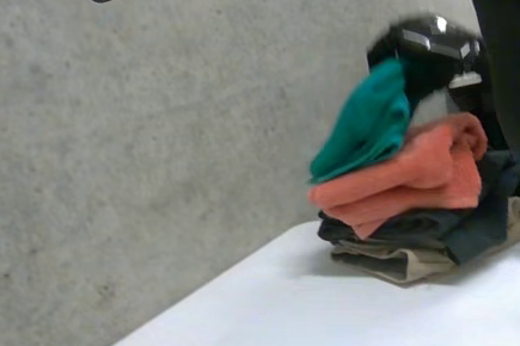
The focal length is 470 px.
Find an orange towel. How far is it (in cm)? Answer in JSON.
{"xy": [433, 173], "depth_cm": 54.3}
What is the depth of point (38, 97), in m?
0.64
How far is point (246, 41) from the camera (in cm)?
98.0
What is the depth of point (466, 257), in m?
0.55
